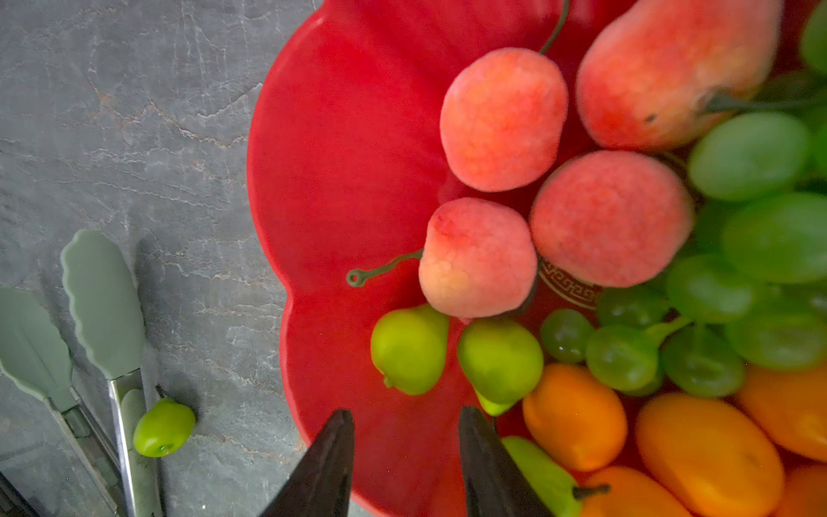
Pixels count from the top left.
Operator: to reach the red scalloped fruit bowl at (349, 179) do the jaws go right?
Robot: nope
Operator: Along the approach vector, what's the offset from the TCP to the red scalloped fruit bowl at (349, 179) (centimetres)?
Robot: roughly 5.1 centimetres
